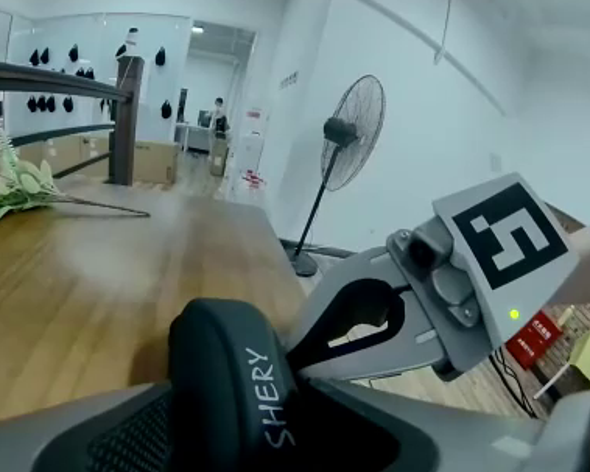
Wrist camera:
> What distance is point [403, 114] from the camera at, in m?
1.834
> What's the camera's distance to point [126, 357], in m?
0.118
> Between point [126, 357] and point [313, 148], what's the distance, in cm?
181.4
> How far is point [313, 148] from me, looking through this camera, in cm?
175.9
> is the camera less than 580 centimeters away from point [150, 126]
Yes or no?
yes
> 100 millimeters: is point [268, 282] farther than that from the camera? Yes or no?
yes
